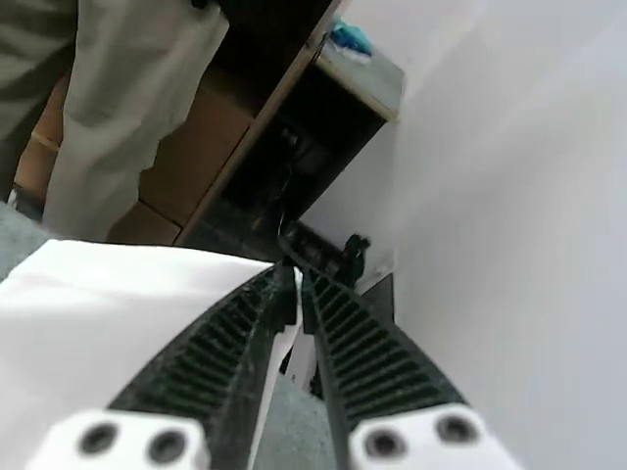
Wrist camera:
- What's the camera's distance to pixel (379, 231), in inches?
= 63.2
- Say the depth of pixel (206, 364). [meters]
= 0.092
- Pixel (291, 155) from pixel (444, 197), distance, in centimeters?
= 51.0
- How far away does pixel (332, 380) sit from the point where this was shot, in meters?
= 0.091
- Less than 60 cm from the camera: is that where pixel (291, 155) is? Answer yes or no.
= No.
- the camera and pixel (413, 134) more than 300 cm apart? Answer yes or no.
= No.
